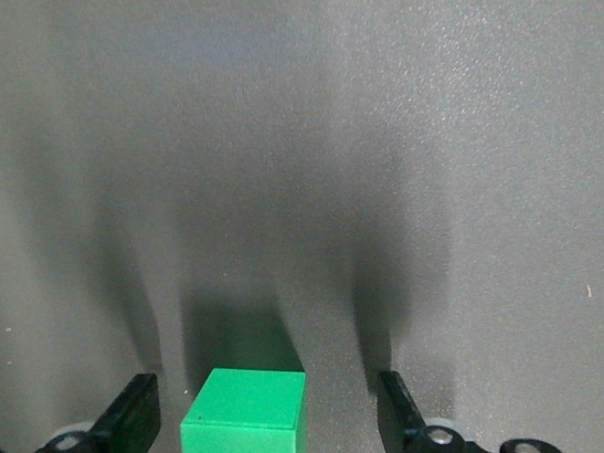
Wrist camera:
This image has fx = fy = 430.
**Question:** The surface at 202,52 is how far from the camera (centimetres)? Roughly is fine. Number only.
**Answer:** 13

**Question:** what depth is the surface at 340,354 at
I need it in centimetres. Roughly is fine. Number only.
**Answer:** 15

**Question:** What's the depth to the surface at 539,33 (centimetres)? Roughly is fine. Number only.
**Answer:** 13

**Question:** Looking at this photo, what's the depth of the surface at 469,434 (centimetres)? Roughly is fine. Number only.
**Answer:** 15

